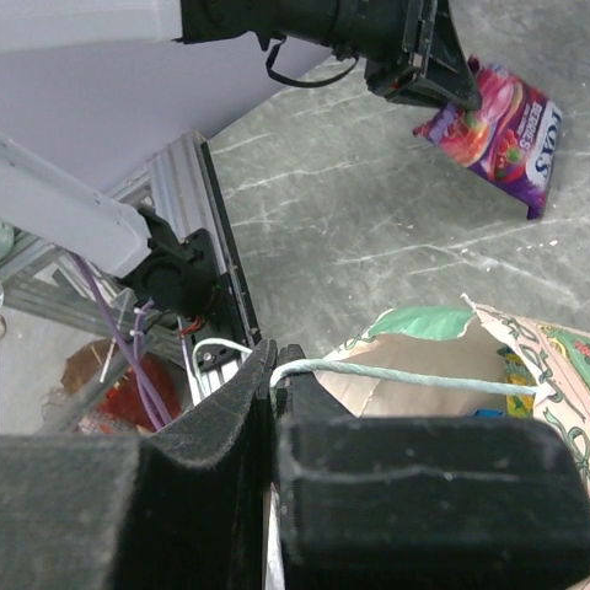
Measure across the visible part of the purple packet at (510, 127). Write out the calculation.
Actual span ≈ 10.3 cm
Opposite edges: (477, 174), (538, 91)
Apparent span = √((538 - 477)² + (174 - 91)²) = 103 px
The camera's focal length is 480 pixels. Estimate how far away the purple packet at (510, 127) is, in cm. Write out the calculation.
Depth = focal length · actual span / apparent span = 480 · 10.3 / 103 = 48.0 cm
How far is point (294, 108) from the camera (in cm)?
68.3
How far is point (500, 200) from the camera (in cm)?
49.8
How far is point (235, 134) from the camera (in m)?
0.723
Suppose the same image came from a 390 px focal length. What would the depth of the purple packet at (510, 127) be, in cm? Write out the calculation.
Depth = focal length · actual span / apparent span = 390 · 10.3 / 103 = 39.0 cm
